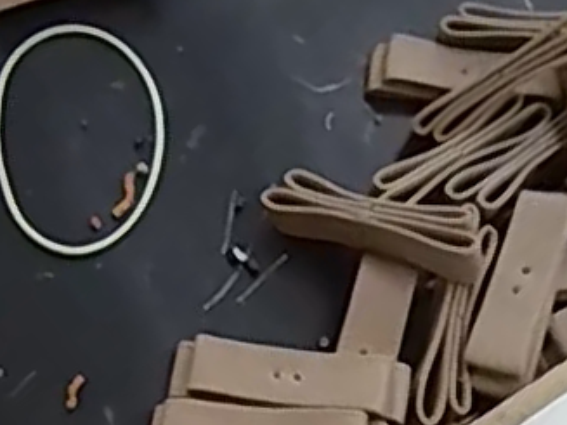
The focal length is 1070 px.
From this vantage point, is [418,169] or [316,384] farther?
[418,169]

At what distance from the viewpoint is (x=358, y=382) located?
0.30 m

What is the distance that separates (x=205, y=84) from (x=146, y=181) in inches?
1.65

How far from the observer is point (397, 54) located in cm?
36.1

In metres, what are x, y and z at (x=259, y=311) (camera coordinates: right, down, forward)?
(-0.008, 0.031, 0.336)

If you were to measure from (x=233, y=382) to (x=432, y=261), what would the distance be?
0.225 ft

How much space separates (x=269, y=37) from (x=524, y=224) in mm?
110

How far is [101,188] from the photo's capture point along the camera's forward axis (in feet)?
1.12

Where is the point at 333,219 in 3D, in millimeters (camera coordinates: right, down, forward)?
(15, 2, 322)

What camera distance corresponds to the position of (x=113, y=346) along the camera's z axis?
1.059ft

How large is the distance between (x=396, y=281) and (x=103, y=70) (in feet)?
0.40

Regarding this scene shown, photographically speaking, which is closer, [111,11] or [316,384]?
[316,384]

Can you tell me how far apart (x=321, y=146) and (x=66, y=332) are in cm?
10.4

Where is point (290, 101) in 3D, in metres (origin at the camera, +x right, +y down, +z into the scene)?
(0.002, -0.037, 0.362)

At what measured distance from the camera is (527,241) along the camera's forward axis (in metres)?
0.32

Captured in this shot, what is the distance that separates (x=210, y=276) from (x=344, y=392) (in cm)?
6.1

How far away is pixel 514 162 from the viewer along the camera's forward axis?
340 mm

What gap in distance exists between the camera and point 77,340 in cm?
32.2

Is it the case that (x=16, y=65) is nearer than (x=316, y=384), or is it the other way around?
(x=316, y=384)

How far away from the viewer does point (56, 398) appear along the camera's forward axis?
31.6 cm

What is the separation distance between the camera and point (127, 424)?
315 millimetres
